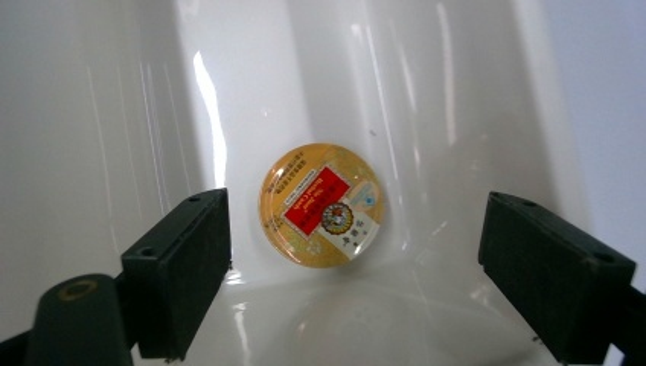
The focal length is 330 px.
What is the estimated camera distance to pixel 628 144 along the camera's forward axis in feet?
0.73

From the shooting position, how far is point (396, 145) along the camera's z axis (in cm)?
22.0

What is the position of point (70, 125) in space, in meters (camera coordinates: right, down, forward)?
(-0.167, -0.038, 0.218)

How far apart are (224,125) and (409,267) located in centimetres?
15.4

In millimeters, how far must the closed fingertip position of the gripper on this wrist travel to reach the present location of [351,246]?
94

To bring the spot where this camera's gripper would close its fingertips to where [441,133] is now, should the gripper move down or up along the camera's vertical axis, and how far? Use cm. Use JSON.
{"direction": "up", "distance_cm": 3.9}

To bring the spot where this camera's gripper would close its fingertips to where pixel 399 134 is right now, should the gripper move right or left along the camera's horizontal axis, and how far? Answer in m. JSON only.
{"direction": "right", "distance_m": 0.043}

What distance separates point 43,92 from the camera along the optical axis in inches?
8.53

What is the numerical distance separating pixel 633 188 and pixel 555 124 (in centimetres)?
6.7

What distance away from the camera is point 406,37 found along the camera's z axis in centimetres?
22.2

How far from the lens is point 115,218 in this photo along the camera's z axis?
21.7cm

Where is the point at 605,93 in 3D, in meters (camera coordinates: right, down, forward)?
(0.194, -0.061, 0.225)

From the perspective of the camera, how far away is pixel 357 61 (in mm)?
222

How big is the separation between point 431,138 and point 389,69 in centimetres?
5.4

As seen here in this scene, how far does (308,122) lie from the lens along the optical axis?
8.67 inches

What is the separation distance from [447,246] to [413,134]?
76mm

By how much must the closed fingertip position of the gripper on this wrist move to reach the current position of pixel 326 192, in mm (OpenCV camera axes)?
(-6, 0, 87)

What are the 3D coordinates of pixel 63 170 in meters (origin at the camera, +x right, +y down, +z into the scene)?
(-0.171, -0.008, 0.217)

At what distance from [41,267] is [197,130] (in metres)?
0.13

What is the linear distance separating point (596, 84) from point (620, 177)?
65 millimetres

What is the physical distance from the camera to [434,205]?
218 millimetres

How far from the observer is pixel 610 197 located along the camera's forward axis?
0.22 metres
